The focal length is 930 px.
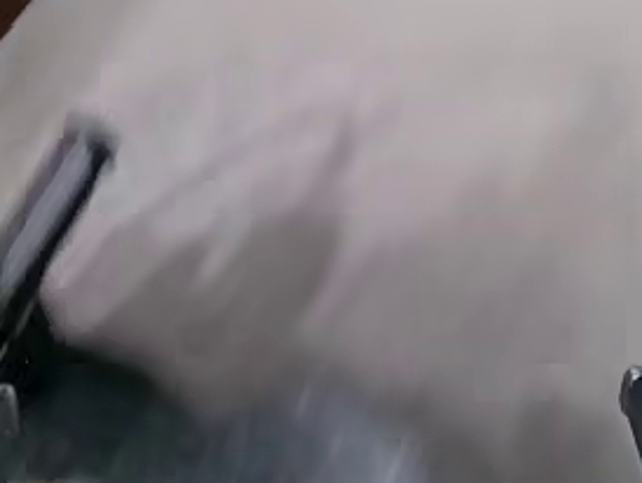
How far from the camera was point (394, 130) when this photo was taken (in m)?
0.306

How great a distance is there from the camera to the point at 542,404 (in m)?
0.206

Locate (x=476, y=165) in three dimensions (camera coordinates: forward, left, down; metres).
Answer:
(0.270, -0.044, -0.021)

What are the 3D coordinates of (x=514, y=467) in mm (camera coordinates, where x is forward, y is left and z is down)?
(198, -41, 49)

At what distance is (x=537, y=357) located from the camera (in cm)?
21.6

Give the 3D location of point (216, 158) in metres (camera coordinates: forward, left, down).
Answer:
(0.372, 0.042, -0.033)

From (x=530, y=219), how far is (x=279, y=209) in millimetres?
102

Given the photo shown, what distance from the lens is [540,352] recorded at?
0.216m

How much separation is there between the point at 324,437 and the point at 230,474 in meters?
0.022

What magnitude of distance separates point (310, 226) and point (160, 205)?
9.9 cm

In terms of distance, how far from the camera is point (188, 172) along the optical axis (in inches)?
14.97

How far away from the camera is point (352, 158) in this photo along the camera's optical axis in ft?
1.023

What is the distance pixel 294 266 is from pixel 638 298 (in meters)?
0.118

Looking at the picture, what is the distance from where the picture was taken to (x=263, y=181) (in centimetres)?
33.9

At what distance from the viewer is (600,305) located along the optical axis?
21.4 cm

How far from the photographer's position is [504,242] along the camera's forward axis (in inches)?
9.67
